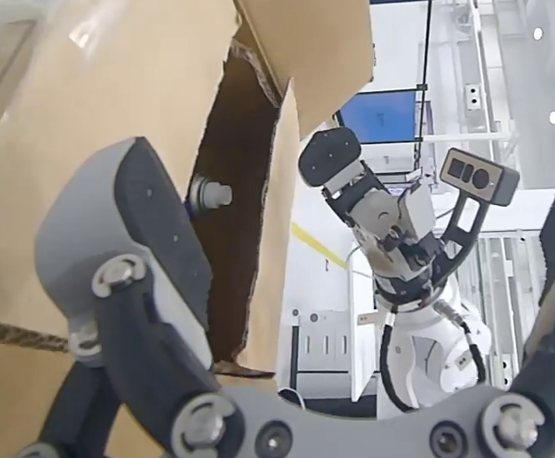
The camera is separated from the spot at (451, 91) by 7.28 m.
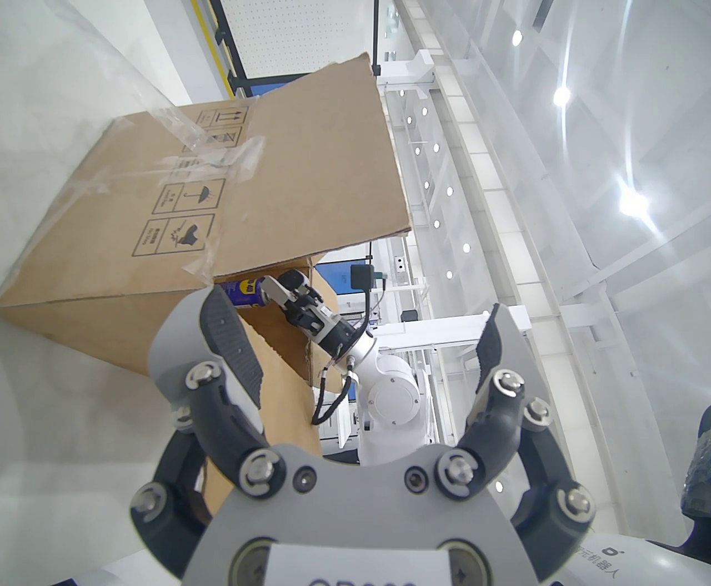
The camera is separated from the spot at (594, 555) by 0.28 m.
